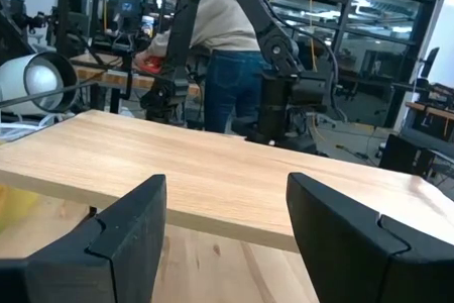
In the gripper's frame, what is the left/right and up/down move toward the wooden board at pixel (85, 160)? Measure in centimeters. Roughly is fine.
11 cm to the left, 6 cm down.
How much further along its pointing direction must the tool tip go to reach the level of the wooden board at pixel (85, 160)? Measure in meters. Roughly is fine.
0.15 m.
